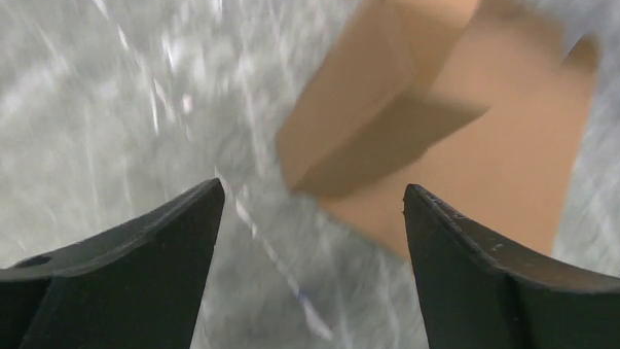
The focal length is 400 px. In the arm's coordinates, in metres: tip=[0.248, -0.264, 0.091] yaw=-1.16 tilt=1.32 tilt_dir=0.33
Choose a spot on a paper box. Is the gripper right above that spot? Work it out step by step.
Paper box: pixel (424, 115)
Going straight down, the gripper lands at: (275, 234)
Error right in the image ≈ 0.027 m
Error up in the image ≈ 0.017 m
Image right, in the arm's axes = (cos(yaw), sin(yaw)) = (cos(-1.16), sin(-1.16)) = (0.399, -0.917)
Image up, in the arm's axes = (-sin(yaw), cos(yaw)) = (0.917, 0.399)
Move = error right * image right + error up * image up = 0.027 * (0.399, -0.917) + 0.017 * (0.917, 0.399) = (0.026, -0.018) m
New position = tip + move = (0.248, -0.264) + (0.026, -0.018) = (0.274, -0.282) m
Length of the move = sqrt(0.026^2 + (-0.018)^2) = 0.032 m
Lined up (within 0.02 m)? 0.032 >= 0.02, so no
